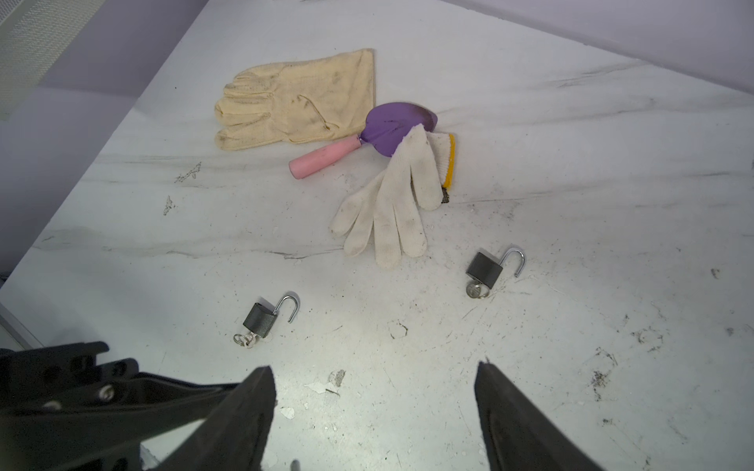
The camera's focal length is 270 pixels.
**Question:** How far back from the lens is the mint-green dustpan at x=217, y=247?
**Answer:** not in frame

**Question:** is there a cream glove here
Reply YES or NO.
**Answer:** YES

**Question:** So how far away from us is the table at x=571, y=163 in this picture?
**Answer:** approx. 332mm

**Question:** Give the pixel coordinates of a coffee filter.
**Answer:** not visible

